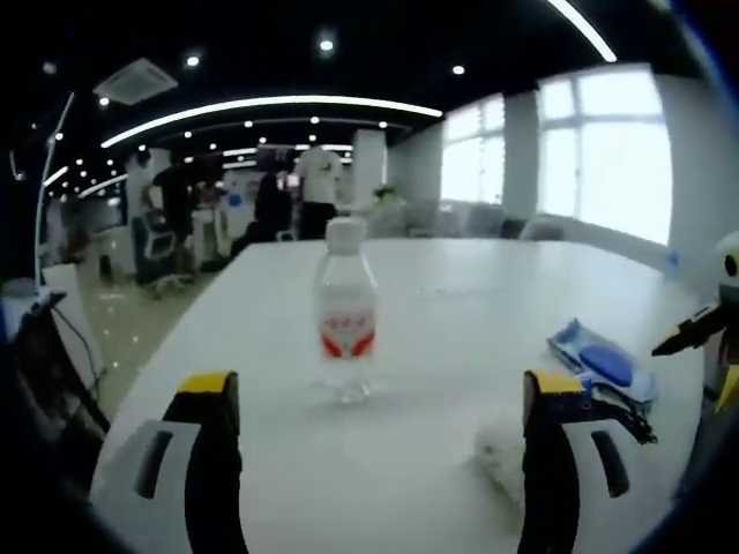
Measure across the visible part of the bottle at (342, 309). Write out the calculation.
Actual size ≈ 4.8 cm
Edges: (316, 309), (375, 309)
Size in pixels = 375 - 316 = 59 px
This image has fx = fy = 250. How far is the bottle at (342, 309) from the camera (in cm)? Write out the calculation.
Distance from the camera = focal length × actual size / size in pixels = 250 × 4.8 / 59 = 20.3 cm
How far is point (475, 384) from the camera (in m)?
0.244
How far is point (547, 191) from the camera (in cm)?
228.1
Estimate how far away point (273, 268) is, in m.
0.624
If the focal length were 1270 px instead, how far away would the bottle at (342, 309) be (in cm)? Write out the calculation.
Distance from the camera = focal length × actual size / size in pixels = 1270 × 4.8 / 59 = 103.3 cm
